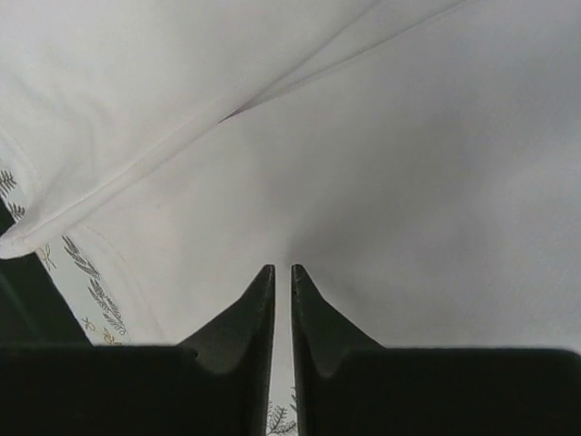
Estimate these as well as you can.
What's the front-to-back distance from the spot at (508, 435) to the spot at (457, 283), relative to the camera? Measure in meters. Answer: 0.110 m
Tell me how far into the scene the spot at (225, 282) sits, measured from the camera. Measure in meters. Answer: 0.185 m
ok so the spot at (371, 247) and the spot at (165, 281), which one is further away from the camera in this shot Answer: the spot at (165, 281)
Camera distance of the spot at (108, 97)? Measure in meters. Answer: 0.164 m
